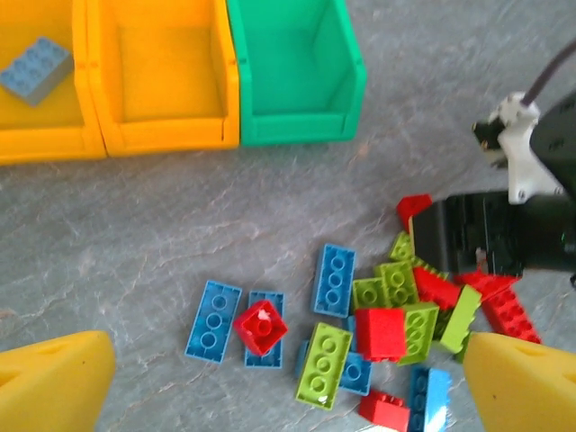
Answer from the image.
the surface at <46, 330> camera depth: 29 centimeters
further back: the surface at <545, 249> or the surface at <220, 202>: the surface at <220, 202>
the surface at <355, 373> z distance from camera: 31 centimeters
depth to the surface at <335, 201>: 38 centimeters
